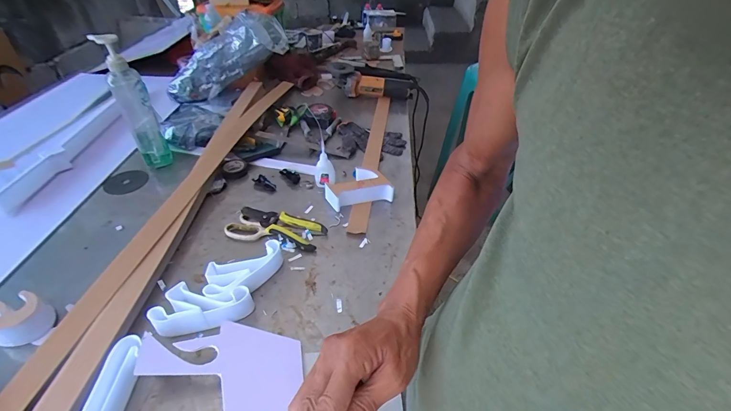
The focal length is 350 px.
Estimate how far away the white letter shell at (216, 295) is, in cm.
55.6
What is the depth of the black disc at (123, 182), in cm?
80.7
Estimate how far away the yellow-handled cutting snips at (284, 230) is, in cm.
68.8
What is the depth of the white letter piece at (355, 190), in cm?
76.3
